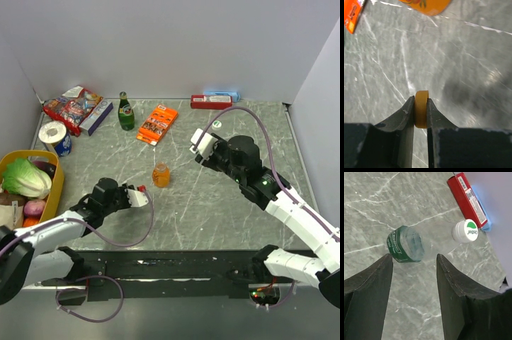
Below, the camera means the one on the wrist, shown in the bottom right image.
(1) Are you pointing at the white cap at 467,230 closely enough that the miss is under 4.1 centimetres?
Solution: No.
(2) 5.5 centimetres forward along the gripper axis — would that still leave it short of the grey-green bottle at 407,245?
Solution: Yes.
(3) remaining end effector advance to the white cap at 467,230 in cm?
Solution: 8.3
